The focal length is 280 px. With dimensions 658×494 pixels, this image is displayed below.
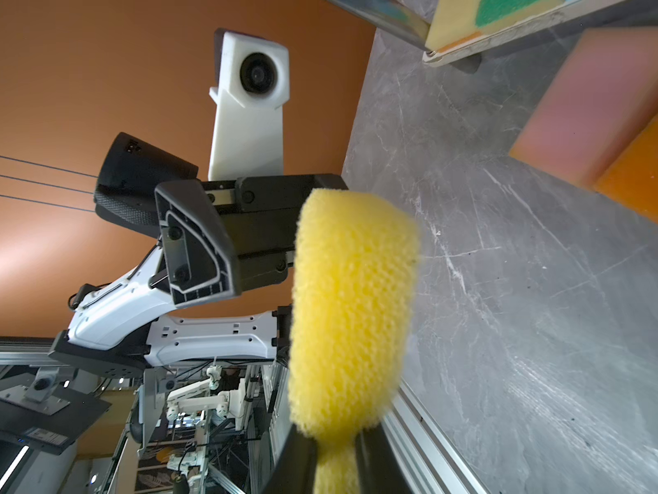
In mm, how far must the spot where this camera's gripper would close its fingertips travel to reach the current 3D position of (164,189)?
120

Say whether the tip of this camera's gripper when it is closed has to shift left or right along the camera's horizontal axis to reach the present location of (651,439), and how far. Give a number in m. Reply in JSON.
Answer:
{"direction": "right", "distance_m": 0.202}

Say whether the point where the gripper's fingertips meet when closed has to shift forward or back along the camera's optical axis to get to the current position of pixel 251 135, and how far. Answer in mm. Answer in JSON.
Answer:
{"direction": "forward", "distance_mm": 80}

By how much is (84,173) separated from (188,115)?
249mm

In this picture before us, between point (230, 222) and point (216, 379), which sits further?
point (216, 379)

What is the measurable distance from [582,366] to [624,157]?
14.5 cm

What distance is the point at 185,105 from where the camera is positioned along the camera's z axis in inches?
24.75

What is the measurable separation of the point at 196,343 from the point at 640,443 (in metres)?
0.486

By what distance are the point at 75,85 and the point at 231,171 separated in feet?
2.110

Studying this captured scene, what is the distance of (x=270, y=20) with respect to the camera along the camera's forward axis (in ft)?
2.066

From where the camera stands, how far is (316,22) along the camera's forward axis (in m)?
0.656

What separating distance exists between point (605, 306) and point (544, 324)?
0.045 m

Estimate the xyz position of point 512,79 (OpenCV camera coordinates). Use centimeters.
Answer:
(20.3, -17.3, 29.6)

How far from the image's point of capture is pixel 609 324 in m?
0.197

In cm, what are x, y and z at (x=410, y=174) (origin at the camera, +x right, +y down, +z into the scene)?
(13.3, -11.1, 44.3)

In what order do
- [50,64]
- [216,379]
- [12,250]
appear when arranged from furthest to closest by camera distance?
[216,379] → [12,250] → [50,64]

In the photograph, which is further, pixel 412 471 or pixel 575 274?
pixel 412 471

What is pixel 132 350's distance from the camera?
0.411 metres

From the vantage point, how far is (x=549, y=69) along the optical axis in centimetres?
26.0

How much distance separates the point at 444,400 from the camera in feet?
1.051

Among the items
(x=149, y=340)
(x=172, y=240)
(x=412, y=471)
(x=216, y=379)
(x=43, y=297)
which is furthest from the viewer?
(x=216, y=379)

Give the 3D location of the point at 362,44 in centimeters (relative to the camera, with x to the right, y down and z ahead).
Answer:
(8.6, -48.6, 69.5)

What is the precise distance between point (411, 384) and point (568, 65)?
1.179 ft

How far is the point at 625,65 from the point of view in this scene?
18.3 centimetres

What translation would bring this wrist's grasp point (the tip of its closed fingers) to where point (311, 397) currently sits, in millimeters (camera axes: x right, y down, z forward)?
(-6, -14, -28)

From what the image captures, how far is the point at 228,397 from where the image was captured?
4.372 feet

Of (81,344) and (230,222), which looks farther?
(81,344)
